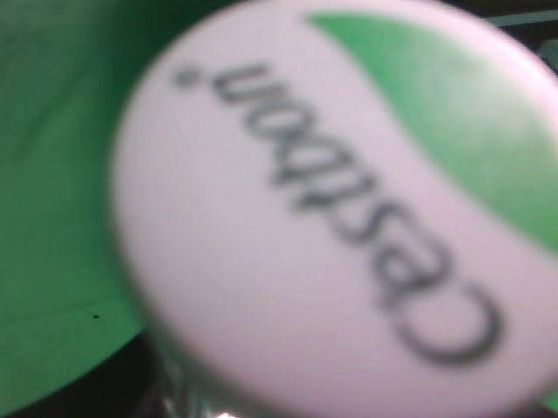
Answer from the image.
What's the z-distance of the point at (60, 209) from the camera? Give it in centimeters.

38.1 centimeters

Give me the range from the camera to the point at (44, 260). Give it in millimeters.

358 millimeters

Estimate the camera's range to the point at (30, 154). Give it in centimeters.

40.7 centimeters

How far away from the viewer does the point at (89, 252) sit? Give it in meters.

0.363 meters

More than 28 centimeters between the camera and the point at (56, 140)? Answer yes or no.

yes

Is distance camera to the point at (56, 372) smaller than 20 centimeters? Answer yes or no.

no

